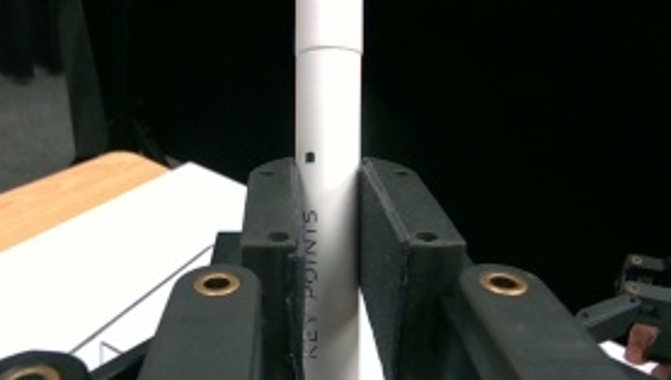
Tell me how far into the scene the spot at pixel (35,122) sits, measured from the camera. I need it in millimetres. -> 1943mm
Next, the distance between the spot at pixel (35,122) and the pen at (328,119). I need it in millimetres. -> 2196mm
In the actual world, the spot at pixel (444,90) is how far from the spot at pixel (69,173), in millimetres? -> 451mm
How far does the pen at (328,119) lie from the point of view of this shot, in millimetres? -> 94mm
How far into the scene is the spot at pixel (444,90), counting from the camera, in millimetres? -> 679mm
Range to the spot at pixel (56,168), in millimetres? -> 1667mm
I'm wondering how far the spot at pixel (35,168) is from the spot at pixel (178,228). I need it in millimetres. -> 1471mm
